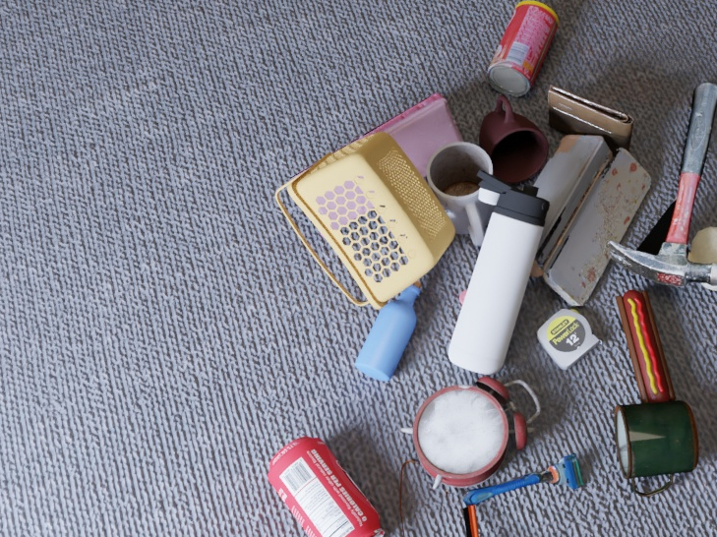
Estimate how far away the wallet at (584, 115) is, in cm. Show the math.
Opposite edges: (547, 105), (631, 138)
Real span parallel to the image plane: about 12.0 cm
Span in the image = sqrt((631 - 547)^2 + (138 - 105)^2) = 90 px
Focal length: about 900 px
Depth = focal length * real span / span in the image = 900 * 12.0 / 90 = 120.0 cm
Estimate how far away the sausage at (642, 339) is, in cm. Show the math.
Opposite edges: (630, 290), (658, 401)
Real span parallel to the image plane: about 14.0 cm
Span in the image = sqrt((658 - 630)^2 + (401 - 290)^2) = 114 px
Depth = focal length * real span / span in the image = 900 * 14.0 / 114 = 110.5 cm
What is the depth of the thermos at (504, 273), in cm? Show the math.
Opposite edges: (514, 188), (480, 374)
Real span parallel to the image plane: about 22.8 cm
Span in the image = sqrt((514 - 480)^2 + (374 - 188)^2) = 189 px
Depth = focal length * real span / span in the image = 900 * 22.8 / 189 = 108.6 cm
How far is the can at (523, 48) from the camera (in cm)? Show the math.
Opposite edges: (544, 4), (503, 94)
Real span parallel to the image plane: about 14.0 cm
Span in the image = sqrt((544 - 503)^2 + (94 - 4)^2) = 99 px
Depth = focal length * real span / span in the image = 900 * 14.0 / 99 = 127.3 cm
